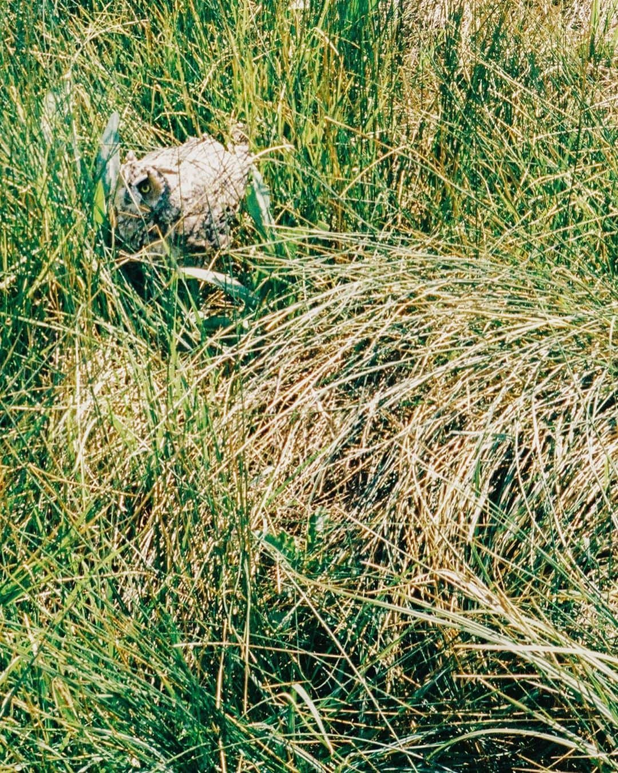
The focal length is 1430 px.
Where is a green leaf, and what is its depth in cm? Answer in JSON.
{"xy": [260, 204], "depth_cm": 225.3}
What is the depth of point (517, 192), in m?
2.219
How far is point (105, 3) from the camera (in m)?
2.723
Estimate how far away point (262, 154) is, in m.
2.302
